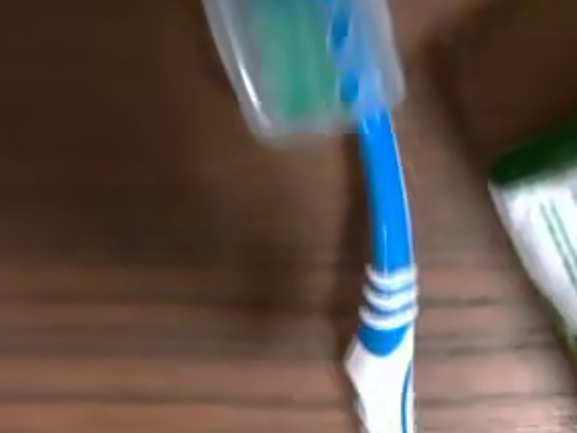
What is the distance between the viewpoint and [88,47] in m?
0.112

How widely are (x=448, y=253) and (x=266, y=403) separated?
0.045 m

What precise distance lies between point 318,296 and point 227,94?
38 millimetres

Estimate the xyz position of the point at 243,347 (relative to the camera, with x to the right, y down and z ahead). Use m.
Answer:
(-0.008, 0.024, 0.122)

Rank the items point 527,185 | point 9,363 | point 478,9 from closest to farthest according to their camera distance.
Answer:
point 527,185 → point 478,9 → point 9,363

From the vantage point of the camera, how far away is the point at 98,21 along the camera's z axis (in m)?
0.111

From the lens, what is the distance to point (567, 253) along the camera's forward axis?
0.085 m

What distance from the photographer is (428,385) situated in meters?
0.121

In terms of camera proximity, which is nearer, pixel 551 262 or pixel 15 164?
pixel 551 262

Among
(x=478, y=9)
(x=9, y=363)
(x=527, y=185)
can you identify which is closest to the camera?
(x=527, y=185)

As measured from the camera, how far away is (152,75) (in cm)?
11.2

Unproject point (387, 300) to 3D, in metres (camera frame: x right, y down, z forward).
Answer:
(0.018, 0.015, 0.113)

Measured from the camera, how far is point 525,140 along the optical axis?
108mm

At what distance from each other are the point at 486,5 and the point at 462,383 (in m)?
0.067

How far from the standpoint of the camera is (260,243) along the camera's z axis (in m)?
0.117

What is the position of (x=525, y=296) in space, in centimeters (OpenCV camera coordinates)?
(4.3, 1.4, 11.5)

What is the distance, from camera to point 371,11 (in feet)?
0.320

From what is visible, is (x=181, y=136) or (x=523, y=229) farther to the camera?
(x=181, y=136)

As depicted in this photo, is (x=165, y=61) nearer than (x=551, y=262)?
No

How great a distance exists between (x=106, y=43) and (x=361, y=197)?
49 millimetres

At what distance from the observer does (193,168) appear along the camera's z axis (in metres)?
0.115

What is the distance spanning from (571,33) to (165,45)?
6.6 cm
